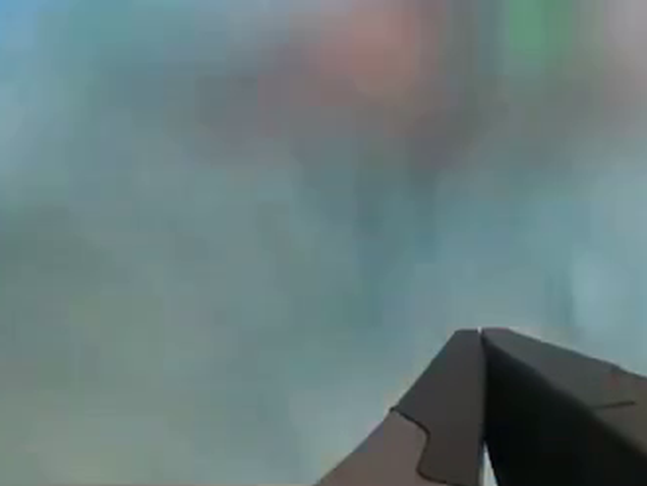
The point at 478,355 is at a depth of 0.09 meters.
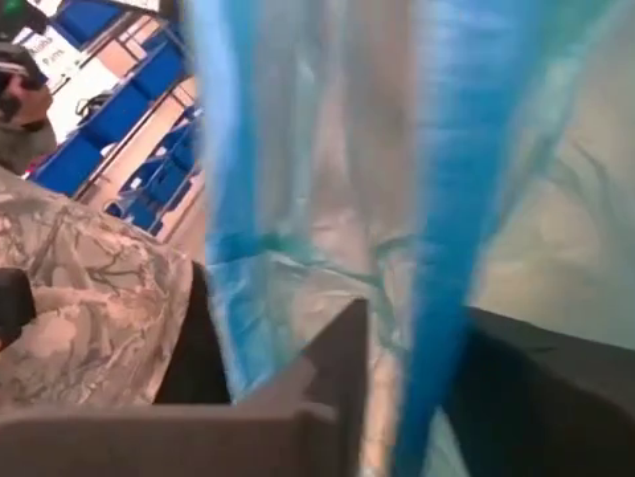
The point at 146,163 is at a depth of 3.42 meters.
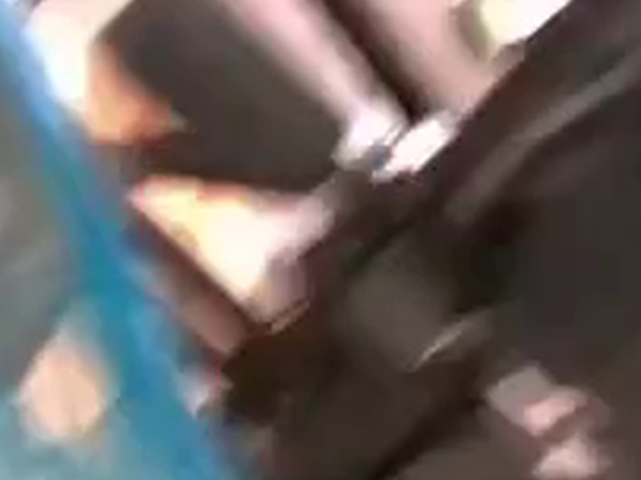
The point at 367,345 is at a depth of 0.21 meters.
